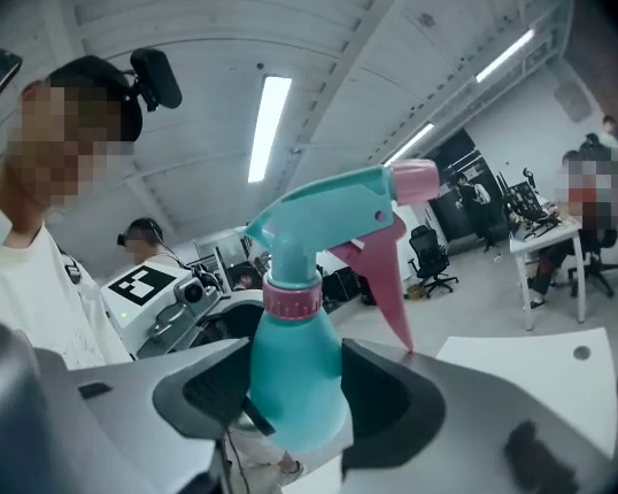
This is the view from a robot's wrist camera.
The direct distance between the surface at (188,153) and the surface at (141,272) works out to 2.03 m.
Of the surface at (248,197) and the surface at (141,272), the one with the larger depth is the surface at (248,197).
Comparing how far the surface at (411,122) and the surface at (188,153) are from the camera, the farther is the surface at (411,122).
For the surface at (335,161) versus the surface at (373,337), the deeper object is the surface at (335,161).
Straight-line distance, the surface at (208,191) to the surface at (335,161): 2.33 m.
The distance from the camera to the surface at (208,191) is 2.25 m.
